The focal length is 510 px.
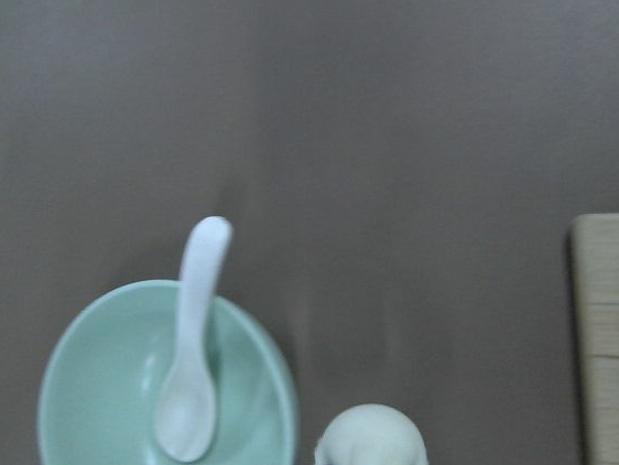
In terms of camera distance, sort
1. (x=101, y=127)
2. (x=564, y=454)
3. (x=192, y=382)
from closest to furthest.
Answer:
(x=564, y=454) < (x=192, y=382) < (x=101, y=127)

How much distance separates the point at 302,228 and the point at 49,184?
184 mm

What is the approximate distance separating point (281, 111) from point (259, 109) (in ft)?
0.048

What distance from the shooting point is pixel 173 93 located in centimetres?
32.5

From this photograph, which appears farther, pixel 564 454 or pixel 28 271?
pixel 28 271

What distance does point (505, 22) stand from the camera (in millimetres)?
266

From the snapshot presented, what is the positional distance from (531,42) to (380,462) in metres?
0.223

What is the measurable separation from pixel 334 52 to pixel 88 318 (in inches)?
7.81

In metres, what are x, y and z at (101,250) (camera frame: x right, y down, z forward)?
(-0.132, 0.011, 0.329)

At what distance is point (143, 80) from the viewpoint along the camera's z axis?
1.093 ft

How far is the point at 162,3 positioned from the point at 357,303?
23.4 cm

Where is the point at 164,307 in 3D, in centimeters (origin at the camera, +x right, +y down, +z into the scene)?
(-7.5, 3.9, 26.7)

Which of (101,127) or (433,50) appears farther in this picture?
(101,127)

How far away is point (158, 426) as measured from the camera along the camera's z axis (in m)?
0.286

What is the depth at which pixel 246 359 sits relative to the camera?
270mm

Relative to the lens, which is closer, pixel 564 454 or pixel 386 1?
pixel 564 454

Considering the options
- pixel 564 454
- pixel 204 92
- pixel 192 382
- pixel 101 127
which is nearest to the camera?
pixel 564 454

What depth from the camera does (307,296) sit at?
0.930ft

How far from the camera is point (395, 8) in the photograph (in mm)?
286

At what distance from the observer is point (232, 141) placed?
0.309 m

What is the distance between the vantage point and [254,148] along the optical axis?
303 millimetres

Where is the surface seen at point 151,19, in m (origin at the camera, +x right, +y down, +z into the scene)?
(-0.105, -0.142, 0.337)

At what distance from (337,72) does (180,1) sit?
0.123 m
